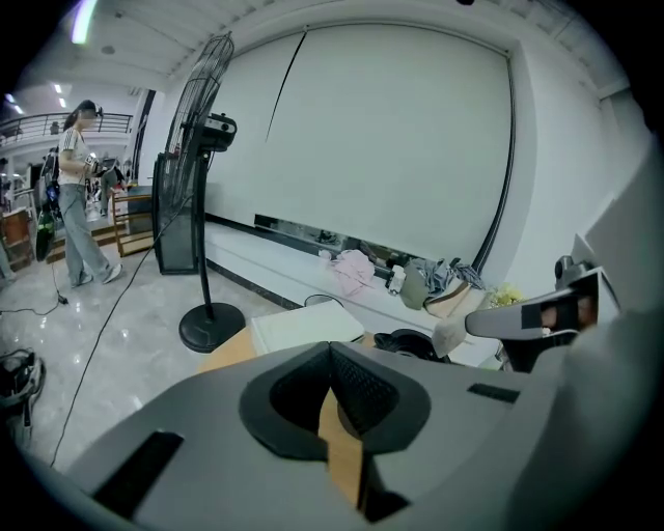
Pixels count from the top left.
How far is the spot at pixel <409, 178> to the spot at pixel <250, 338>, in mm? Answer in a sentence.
The distance of the spot at pixel <409, 178> from the spot at pixel <250, 338> is about 1034 millimeters.
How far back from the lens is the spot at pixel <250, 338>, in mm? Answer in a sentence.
Along the camera's viewing axis, the spot at pixel <250, 338> is 353 millimeters out.
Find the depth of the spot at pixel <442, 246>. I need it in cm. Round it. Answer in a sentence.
The spot at pixel <442, 246> appears at a camera distance of 82 centimeters.
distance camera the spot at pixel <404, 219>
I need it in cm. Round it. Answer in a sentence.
The spot at pixel <404, 219> is at a depth of 84 centimeters.
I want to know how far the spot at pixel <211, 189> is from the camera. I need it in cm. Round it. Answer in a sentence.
From the viewpoint of this photo, the spot at pixel <211, 189> is 123 centimeters away.
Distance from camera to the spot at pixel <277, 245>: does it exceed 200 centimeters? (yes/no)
no
